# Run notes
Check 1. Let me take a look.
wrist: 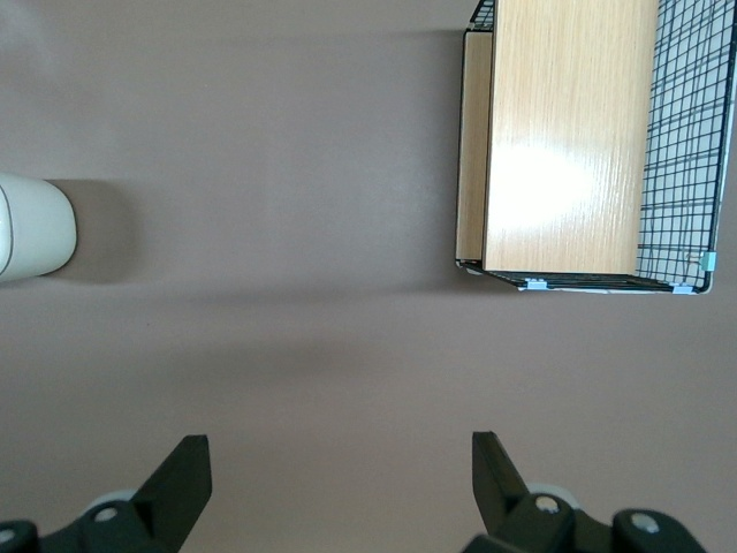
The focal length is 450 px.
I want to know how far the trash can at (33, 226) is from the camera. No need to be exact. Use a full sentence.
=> In camera coordinates, the trash can at (33, 226) has a depth of 503 millimetres.
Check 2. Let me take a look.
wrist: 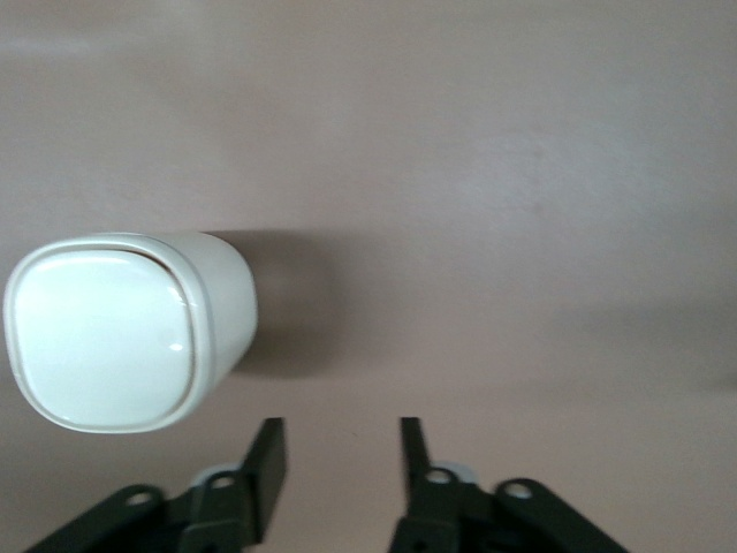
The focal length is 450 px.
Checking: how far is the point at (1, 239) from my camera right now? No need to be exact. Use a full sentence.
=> Seen from the camera, the point at (1, 239) lies at a depth of 415 millimetres.
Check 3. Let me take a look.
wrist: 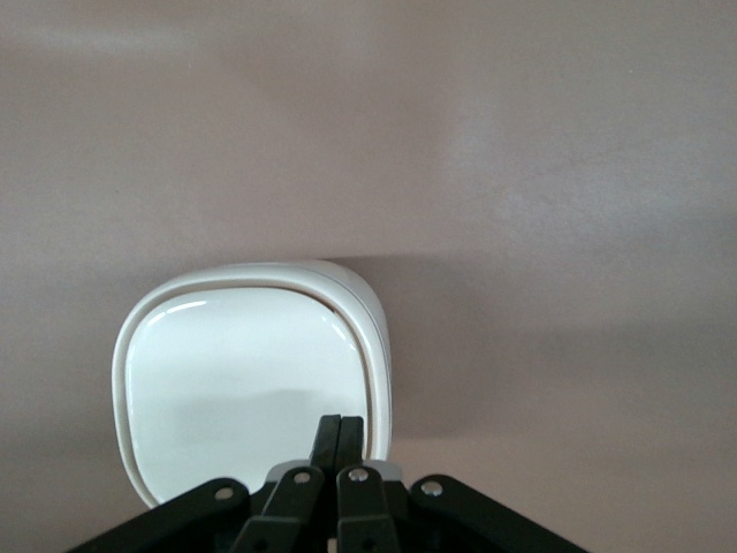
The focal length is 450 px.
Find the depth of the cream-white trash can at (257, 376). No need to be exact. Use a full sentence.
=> The distance between the camera and the cream-white trash can at (257, 376) comes out to 203 millimetres.
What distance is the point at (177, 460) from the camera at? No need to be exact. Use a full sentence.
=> Seen from the camera, the point at (177, 460) lies at a depth of 211 millimetres.
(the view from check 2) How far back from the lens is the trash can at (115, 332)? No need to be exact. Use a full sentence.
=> The trash can at (115, 332) appears at a camera distance of 281 millimetres.
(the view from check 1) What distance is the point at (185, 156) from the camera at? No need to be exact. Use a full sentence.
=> In camera coordinates, the point at (185, 156) has a depth of 581 millimetres.
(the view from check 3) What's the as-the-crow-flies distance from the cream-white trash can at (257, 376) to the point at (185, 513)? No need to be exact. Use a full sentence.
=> The segment joining the cream-white trash can at (257, 376) and the point at (185, 513) has a length of 109 millimetres.
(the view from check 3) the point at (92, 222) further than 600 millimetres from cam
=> No
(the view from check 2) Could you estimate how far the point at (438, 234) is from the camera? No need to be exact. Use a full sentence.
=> From the lens, the point at (438, 234) is about 395 millimetres away.
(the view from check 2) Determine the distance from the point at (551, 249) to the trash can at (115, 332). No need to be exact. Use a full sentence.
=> Measured in 3D, the distance from the point at (551, 249) to the trash can at (115, 332) is 345 millimetres.
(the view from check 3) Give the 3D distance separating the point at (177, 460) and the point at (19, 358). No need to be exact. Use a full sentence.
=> The point at (19, 358) lies at a distance from the point at (177, 460) of about 247 millimetres.
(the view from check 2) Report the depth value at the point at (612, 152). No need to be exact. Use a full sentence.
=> Measured from the camera, the point at (612, 152) is 378 millimetres away.
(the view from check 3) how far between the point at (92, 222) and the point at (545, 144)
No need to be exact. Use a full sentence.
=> A straight line from the point at (92, 222) to the point at (545, 144) would be 346 millimetres long.
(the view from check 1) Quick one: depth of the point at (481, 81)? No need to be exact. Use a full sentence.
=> The point at (481, 81) appears at a camera distance of 554 millimetres.
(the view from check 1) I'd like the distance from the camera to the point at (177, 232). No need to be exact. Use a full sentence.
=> Measured from the camera, the point at (177, 232) is 592 millimetres away.
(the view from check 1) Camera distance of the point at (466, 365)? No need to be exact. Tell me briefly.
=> The scene depth at the point at (466, 365) is 615 millimetres.
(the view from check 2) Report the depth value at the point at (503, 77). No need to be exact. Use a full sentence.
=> From the lens, the point at (503, 77) is about 374 millimetres away.
